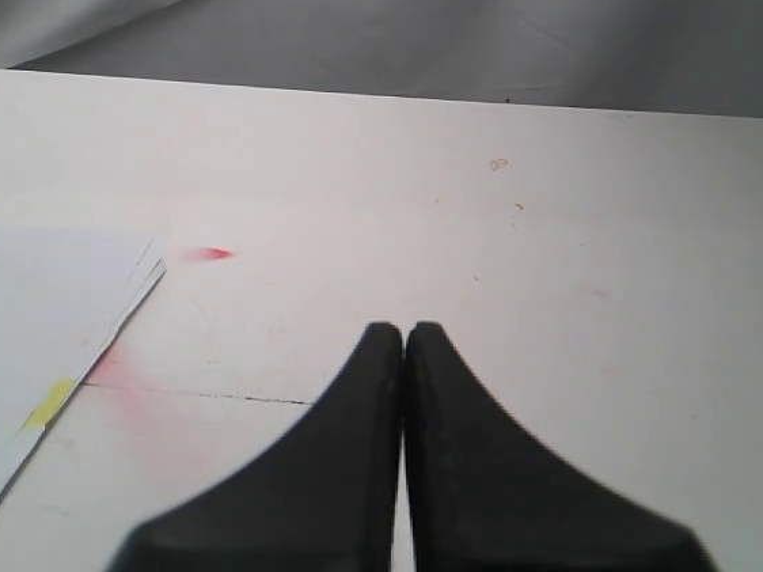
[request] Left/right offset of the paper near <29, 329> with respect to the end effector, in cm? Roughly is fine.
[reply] The lateral move that lines the hand up with the paper near <29, 329> is 20 cm left.
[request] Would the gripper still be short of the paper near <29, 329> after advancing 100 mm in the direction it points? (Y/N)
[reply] Y
